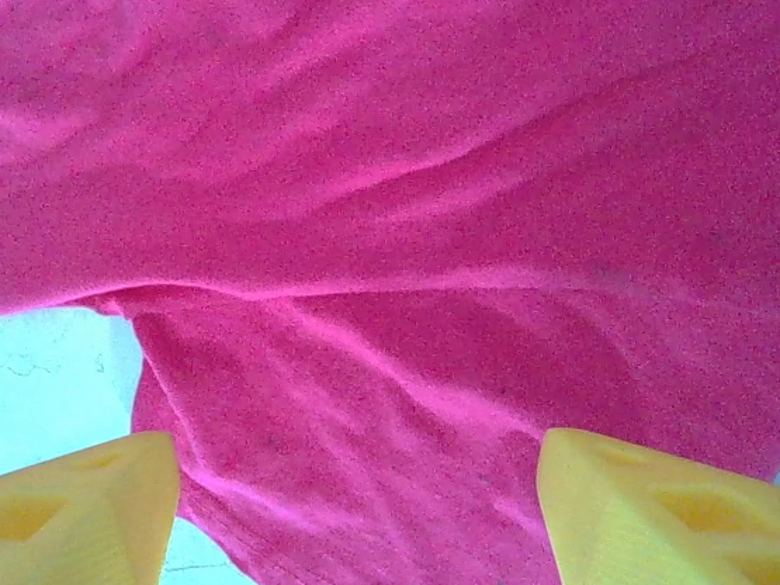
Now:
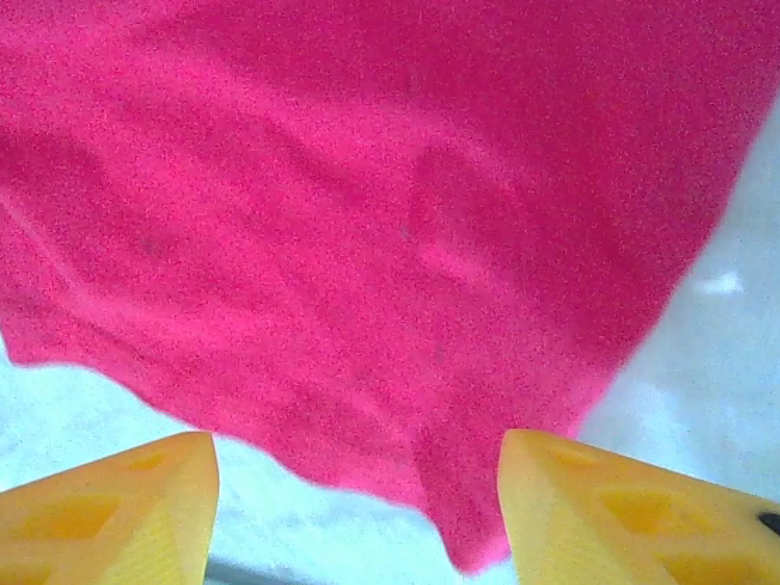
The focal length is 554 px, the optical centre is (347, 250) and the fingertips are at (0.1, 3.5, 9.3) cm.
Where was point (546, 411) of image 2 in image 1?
out of view
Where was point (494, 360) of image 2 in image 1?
out of view
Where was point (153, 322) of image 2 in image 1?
[260, 502]
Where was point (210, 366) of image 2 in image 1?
[297, 544]
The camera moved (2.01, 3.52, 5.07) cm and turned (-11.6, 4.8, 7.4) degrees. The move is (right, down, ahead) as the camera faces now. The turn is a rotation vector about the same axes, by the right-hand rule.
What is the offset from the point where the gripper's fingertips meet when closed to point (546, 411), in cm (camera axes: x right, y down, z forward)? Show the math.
Match in image 1: out of view, so can't triangulate
Estimated depth ≈ 14.5 cm
Right of the camera = (x - centre x) × depth / focal length = (546 - 347) × 14.5 / 554 = 5.2 cm
Down from the camera = (y - centre y) × depth / focal length = (411 - 250) × 14.5 / 554 = 4.2 cm
Offset = (right, down, depth) - fingertips = (5.2, 4.2, 14.5) - (0.1, 3.5, 9.3) = (5.1, 0.7, 5.2) cm
Is that point where the fingertips would close? no
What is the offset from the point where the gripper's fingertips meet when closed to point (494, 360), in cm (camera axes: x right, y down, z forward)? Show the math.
Match in image 1: out of view, so can't triangulate
Estimated depth ≈ 14.4 cm
Right of the camera = (x - centre x) × depth / focal length = (494 - 347) × 14.4 / 554 = 3.8 cm
Down from the camera = (y - centre y) × depth / focal length = (360 - 250) × 14.4 / 554 = 2.9 cm
Offset = (right, down, depth) - fingertips = (3.8, 2.9, 14.4) - (0.1, 3.5, 9.3) = (3.7, -0.6, 5.1) cm
Is that point where the fingertips would close? no
